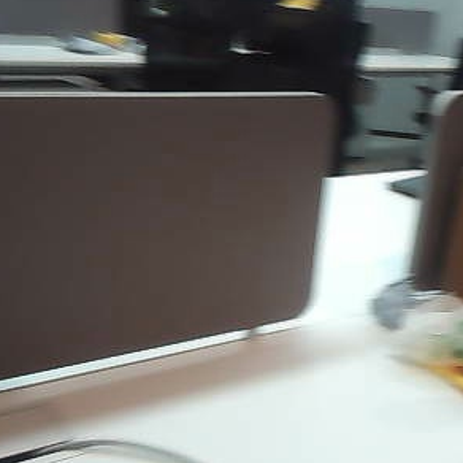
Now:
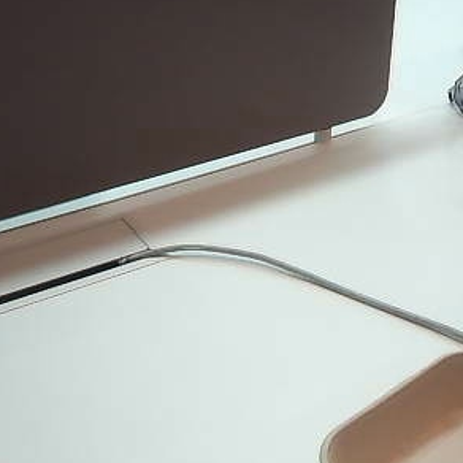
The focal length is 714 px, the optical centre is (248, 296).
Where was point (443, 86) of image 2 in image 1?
[363, 296]
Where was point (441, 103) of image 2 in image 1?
[361, 311]
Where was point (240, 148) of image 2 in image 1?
[171, 340]
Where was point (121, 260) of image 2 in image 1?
[35, 452]
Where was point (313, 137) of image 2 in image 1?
[240, 334]
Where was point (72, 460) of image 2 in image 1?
out of view
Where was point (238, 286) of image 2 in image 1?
out of view
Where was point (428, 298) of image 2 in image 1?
out of view
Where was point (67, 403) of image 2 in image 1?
out of view
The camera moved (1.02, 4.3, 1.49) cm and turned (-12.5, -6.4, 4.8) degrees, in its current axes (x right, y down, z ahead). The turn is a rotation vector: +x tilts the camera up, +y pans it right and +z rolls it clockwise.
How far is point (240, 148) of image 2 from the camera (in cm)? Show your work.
Same point in image 1: (171, 340)
Lens distortion: small
Without the rotation = (171, 340) rotated by (12.5, 6.4, -4.8) degrees = (248, 186)
Parallax in y = 186 - 148 = 38 px
Pixels from centre = 186 - 296 = -110 px
Depth = (focal length * move down - pixels from centre * move ahead) / parallax = (714 * 4.3 - (-110) * 1.49) / 38 = (3070.2 - (-163.9)) / 38 = 3234.1 / 38 = 85.1 cm
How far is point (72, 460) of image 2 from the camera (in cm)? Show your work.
Same point in image 1: out of view, so can't triangulate
Depth ≈ 51.7 cm
